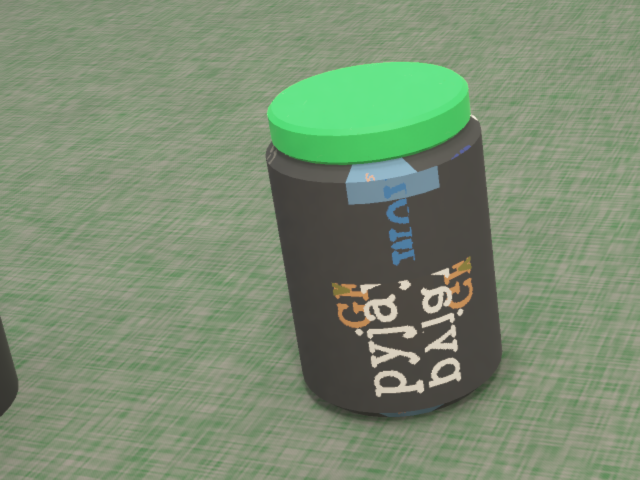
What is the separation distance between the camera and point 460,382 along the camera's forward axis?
543 millimetres

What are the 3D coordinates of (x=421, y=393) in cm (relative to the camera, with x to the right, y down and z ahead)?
(4.2, 6.3, 53.8)

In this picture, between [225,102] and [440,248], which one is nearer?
[440,248]

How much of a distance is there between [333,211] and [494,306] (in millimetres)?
92

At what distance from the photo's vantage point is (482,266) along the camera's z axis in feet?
1.761

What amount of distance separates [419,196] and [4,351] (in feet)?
0.722

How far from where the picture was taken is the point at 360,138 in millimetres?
494

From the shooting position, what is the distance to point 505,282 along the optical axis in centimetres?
64.5

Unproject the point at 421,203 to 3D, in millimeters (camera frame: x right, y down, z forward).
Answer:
(39, -14, 504)

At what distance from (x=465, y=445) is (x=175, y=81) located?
1.880 ft

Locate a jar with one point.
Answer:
[385,236]

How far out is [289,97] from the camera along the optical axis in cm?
53.9

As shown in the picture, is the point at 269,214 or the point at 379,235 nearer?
the point at 379,235

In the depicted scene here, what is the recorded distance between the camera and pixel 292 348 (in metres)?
0.615

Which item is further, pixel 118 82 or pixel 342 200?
pixel 118 82

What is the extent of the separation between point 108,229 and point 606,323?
318 millimetres

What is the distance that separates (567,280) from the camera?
0.638 metres

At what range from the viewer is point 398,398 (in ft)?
1.766
